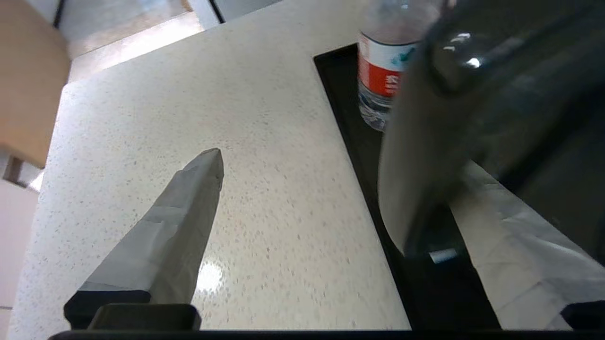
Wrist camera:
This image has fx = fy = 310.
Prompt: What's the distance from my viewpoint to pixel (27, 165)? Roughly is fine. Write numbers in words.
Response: one hundred fifty-five centimetres

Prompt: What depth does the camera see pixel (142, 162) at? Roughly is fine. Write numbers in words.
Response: forty-three centimetres

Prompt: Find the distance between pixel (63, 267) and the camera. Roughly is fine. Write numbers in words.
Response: thirty-seven centimetres

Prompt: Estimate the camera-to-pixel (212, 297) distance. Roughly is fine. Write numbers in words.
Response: thirty-two centimetres

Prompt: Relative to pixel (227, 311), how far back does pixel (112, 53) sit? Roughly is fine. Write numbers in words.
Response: one hundred sixty centimetres

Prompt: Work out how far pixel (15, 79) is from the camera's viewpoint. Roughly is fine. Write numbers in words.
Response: one hundred forty-nine centimetres

